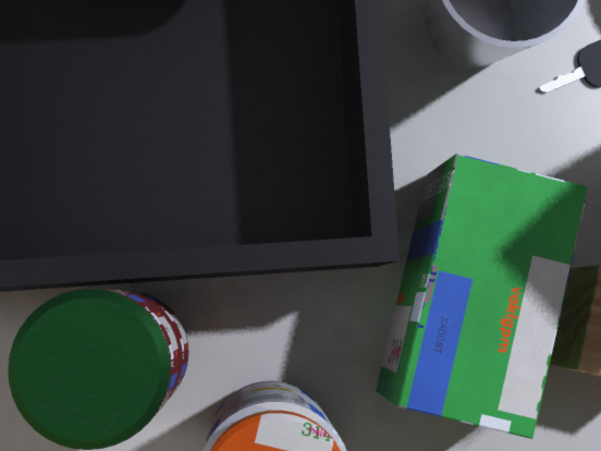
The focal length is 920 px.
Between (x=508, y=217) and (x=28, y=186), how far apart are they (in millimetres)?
253

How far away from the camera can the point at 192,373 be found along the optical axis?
19.53 inches

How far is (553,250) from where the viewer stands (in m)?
0.43

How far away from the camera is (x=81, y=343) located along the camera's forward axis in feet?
1.23

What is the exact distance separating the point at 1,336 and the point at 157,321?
14.7 cm

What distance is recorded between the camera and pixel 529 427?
1.401 ft

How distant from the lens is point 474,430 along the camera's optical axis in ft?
1.65

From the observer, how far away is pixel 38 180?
1.631ft

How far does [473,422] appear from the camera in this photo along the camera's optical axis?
0.43m

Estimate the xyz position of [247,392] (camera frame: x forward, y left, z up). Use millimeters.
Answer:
(451, 26, -82)

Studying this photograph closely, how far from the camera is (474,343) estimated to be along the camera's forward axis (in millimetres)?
429

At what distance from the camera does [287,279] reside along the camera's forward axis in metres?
0.50

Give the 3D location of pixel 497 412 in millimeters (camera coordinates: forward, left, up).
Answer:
(427, -92, -87)

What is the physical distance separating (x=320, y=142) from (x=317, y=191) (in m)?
0.03

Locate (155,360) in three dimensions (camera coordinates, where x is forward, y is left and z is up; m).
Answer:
(0.375, 0.059, -0.055)
